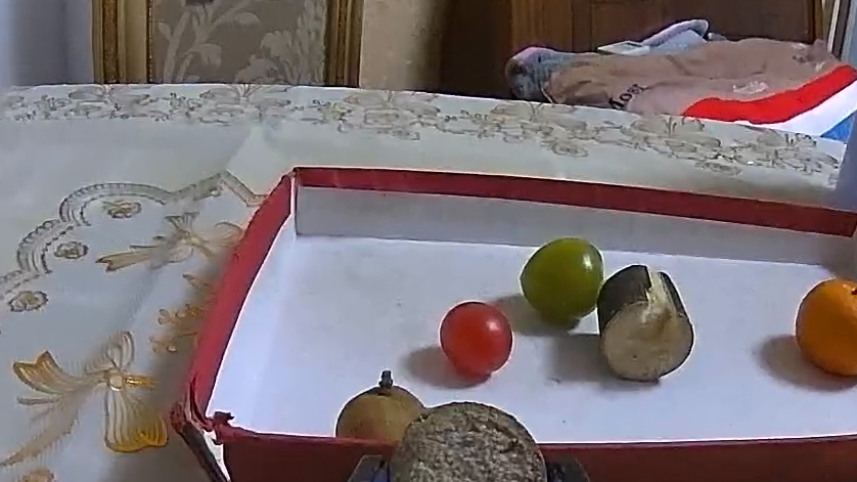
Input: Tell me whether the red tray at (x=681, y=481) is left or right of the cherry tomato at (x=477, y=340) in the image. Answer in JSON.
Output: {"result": "right"}
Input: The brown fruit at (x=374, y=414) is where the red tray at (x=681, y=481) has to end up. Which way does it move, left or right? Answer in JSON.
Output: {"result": "left"}
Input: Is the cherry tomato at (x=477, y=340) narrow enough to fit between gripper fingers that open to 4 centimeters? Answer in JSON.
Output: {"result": true}
